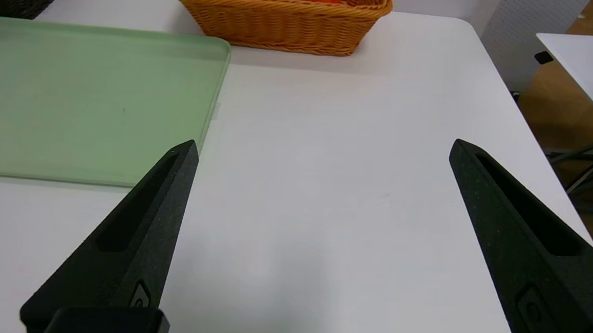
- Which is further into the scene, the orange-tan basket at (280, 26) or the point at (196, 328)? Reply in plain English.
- The more distant is the orange-tan basket at (280, 26).
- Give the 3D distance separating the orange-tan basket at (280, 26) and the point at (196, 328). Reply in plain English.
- Best guess: 0.376 metres.
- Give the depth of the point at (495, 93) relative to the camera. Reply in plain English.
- Depth: 0.472 metres.
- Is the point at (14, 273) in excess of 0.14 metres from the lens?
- yes
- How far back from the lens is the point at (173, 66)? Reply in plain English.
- The camera is 0.451 metres from the point at (173, 66).
